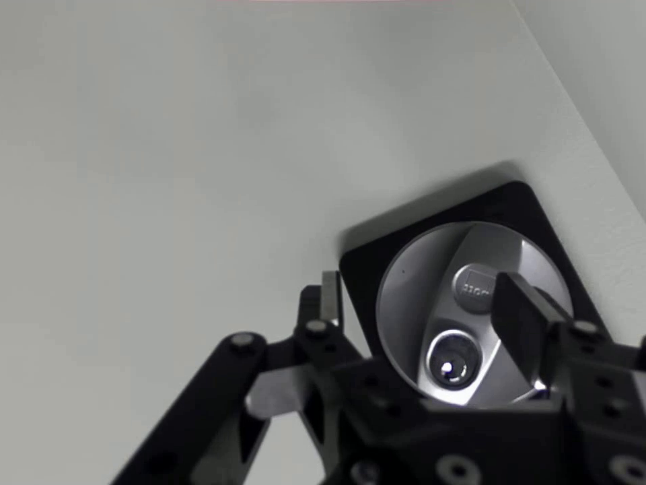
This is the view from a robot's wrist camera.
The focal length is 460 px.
Along the viewing direction, how far away is the silver round handle near (459,320), in cm? No need to be exact. Return JSON.
Answer:
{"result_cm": 18}
Along the viewing direction, how far away is the lock cylinder near (455,360), in cm? No need to be exact. Return JSON.
Answer:
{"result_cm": 17}
Along the viewing direction, how far away is the black square plate near (361,269), in cm? No need to be exact. Return JSON.
Answer:
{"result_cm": 21}
Along the viewing direction, how far away is the grey cabinet door near (140,202), in cm? No need to be exact. Return JSON.
Answer:
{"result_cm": 24}
Along the viewing direction, how far away is the point at (367,436), in cm? No need to be exact. Return JSON.
Answer:
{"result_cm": 8}
Along the viewing direction, how far away is the point at (60,135), in cm? No need to be exact. Return JSON.
Answer:
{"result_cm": 26}
The point at (163,233) is how far from the camera, in cm? No need to be exact. Return JSON.
Answer:
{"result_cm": 24}
